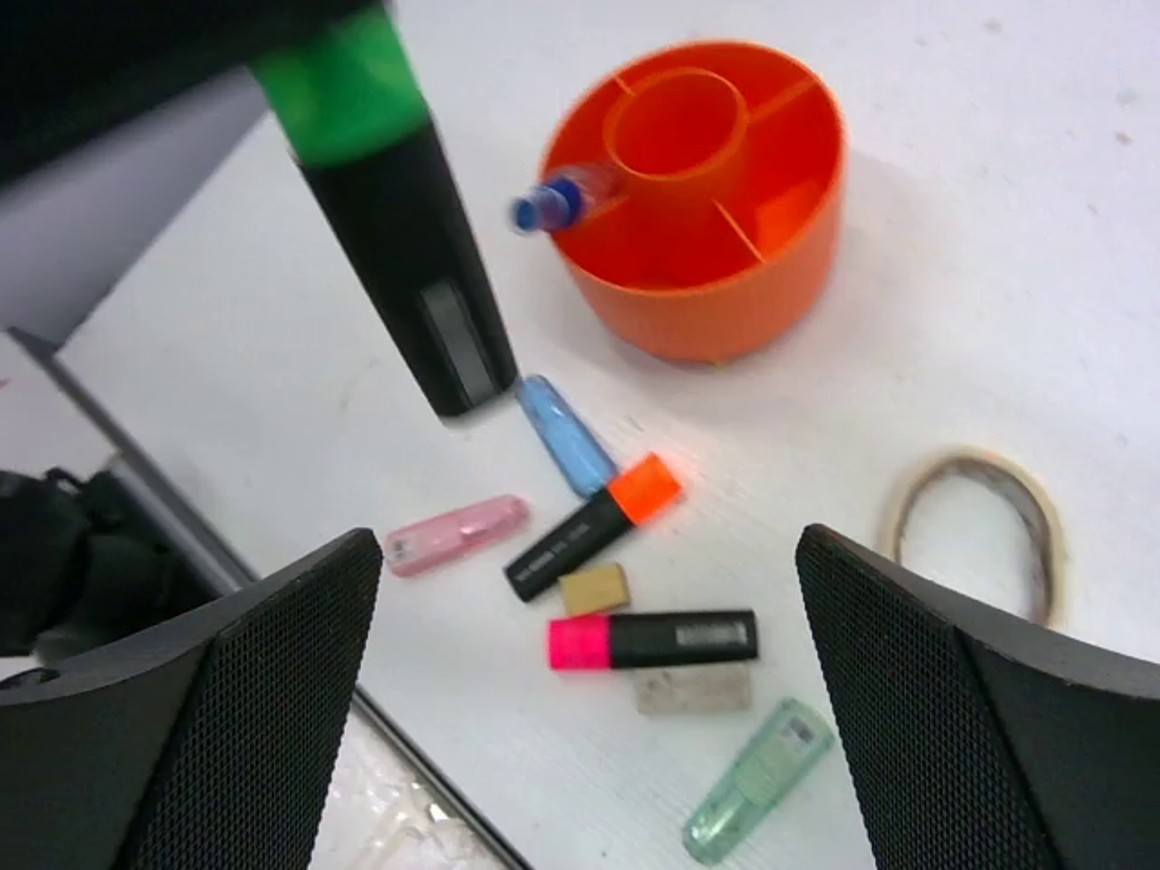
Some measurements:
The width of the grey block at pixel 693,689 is 2.2 cm.
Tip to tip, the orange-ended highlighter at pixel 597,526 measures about 10.5 cm.
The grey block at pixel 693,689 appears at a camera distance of 34.1 cm.
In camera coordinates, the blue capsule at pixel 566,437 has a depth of 39.8 cm.
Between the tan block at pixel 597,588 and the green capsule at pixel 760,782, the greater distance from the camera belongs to the tan block.
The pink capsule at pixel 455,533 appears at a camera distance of 40.1 cm.
